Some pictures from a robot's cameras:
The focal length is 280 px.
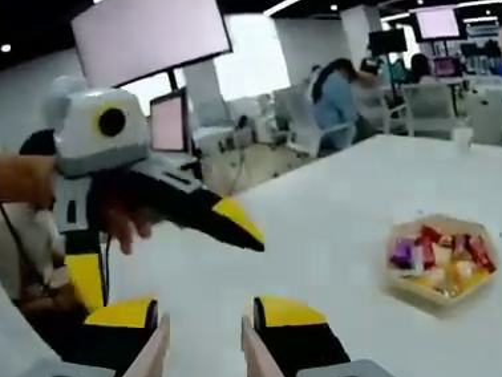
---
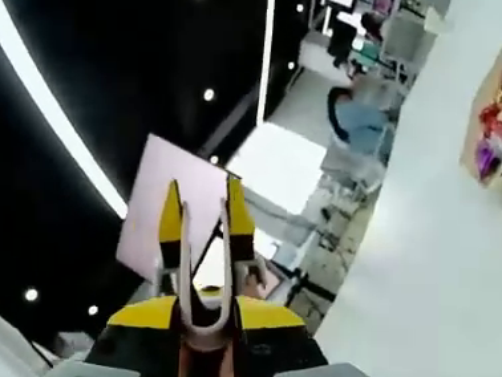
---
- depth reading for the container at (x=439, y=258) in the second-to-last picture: 0.36 m
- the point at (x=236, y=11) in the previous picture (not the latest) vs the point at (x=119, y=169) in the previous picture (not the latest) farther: the point at (x=236, y=11) in the previous picture (not the latest)
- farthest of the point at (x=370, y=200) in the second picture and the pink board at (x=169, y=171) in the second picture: the point at (x=370, y=200) in the second picture
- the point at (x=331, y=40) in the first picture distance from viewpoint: 5.68 m
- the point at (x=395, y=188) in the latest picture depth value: 0.70 m
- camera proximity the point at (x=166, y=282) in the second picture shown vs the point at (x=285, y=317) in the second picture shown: the point at (x=285, y=317) in the second picture shown
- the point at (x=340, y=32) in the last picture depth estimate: 3.22 m
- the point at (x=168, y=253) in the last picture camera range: 0.20 m
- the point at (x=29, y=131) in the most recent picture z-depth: 1.73 m
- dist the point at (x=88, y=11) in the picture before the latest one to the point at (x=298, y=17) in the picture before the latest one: 5.70 m
